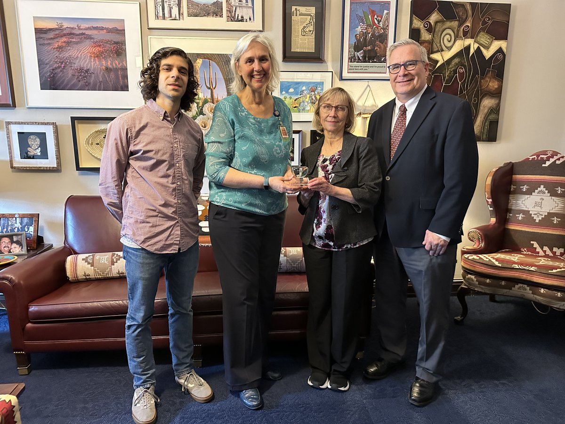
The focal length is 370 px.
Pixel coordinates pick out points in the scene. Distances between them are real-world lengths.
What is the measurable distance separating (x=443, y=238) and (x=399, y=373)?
0.89 metres

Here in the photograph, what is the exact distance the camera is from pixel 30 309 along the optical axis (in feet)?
6.56

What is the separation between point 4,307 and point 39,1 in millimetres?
2318

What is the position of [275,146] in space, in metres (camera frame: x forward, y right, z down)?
(1.68, -0.03, -0.30)

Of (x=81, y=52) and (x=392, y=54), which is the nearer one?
(x=392, y=54)

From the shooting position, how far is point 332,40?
2.83 metres

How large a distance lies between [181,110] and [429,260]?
139 centimetres

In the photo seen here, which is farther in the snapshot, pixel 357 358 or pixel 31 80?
pixel 31 80

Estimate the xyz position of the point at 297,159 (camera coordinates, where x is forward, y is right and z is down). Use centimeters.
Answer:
(293, 12, -42)

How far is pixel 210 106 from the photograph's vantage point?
9.21ft

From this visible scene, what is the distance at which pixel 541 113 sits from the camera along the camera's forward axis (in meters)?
3.08

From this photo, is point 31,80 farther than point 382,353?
Yes

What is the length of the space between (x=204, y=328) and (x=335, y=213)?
1019mm

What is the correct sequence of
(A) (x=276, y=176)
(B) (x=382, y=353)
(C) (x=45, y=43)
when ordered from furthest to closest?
(C) (x=45, y=43), (B) (x=382, y=353), (A) (x=276, y=176)

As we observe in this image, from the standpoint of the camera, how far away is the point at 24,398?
187 cm

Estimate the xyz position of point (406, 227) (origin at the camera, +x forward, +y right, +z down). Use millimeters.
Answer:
(1788, 606, 77)

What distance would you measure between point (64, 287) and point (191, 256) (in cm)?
107

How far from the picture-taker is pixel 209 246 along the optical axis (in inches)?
99.4

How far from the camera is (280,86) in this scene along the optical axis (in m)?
2.85

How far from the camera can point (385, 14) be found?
9.18 ft

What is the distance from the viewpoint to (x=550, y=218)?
8.98ft

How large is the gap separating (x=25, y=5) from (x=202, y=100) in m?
1.34

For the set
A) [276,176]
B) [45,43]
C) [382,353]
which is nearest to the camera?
[276,176]
